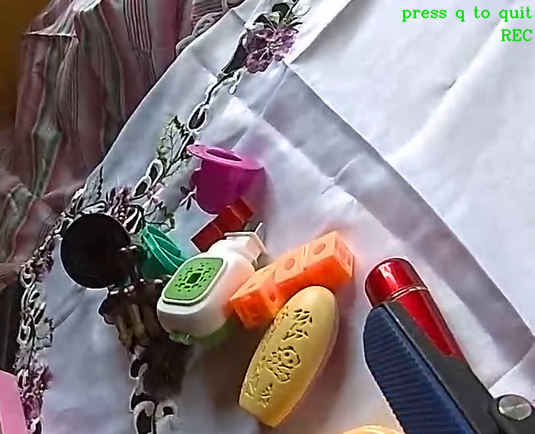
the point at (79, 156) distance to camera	0.733 m
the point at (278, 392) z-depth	0.225 m
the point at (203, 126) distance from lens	0.436 m
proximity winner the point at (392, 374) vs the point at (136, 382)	The point at (392, 374)
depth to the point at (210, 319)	0.262 m
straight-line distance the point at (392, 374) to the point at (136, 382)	0.275 m
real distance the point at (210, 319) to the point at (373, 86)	0.182 m
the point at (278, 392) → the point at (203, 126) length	0.277 m
